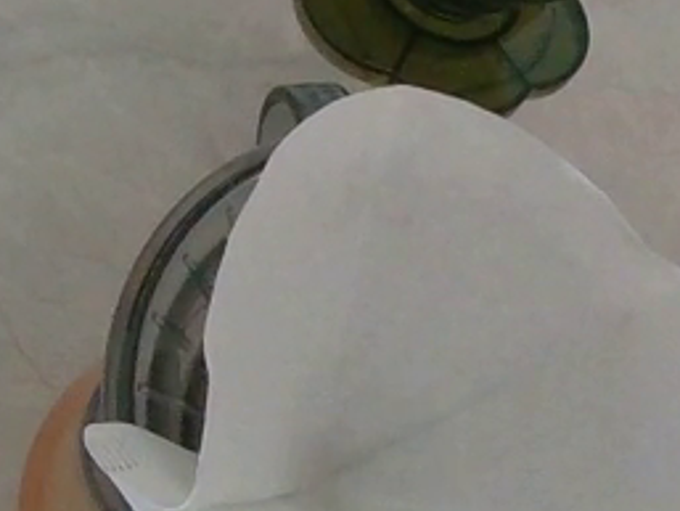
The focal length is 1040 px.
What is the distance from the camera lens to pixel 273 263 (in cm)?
16.6

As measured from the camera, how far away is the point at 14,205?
0.343 meters

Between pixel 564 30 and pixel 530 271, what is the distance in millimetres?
138

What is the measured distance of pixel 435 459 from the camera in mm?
219

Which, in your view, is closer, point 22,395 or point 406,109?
point 406,109

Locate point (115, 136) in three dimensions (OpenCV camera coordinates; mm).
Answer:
(-75, -41, 363)

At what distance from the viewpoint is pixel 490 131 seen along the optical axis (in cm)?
18.8

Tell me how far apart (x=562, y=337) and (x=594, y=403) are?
0.047ft

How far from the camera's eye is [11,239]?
338 mm

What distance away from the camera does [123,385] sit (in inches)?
6.45

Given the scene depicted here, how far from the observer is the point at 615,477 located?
18.4cm

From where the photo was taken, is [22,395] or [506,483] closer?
[506,483]

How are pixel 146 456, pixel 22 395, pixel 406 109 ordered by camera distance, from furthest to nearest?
1. pixel 22 395
2. pixel 406 109
3. pixel 146 456

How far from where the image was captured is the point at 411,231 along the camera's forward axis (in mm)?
199

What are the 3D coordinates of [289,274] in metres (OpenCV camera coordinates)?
(-0.008, 0.003, 0.174)

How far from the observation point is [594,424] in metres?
0.192

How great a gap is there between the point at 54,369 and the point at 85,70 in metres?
0.107

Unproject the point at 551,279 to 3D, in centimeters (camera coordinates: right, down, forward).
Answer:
(4.1, 0.5, 19.7)

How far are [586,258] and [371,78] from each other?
0.112 m

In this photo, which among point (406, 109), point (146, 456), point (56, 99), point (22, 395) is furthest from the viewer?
point (56, 99)

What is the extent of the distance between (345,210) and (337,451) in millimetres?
69

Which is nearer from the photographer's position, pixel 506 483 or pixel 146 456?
pixel 146 456

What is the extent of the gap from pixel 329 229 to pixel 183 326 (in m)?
0.032
